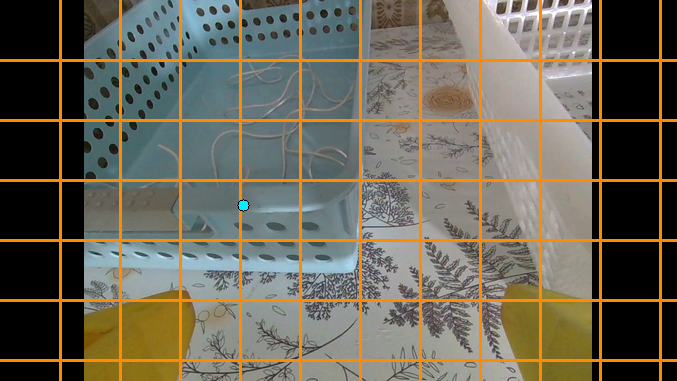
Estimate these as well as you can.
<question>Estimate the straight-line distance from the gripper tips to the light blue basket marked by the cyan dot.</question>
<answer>4.7 centimetres</answer>
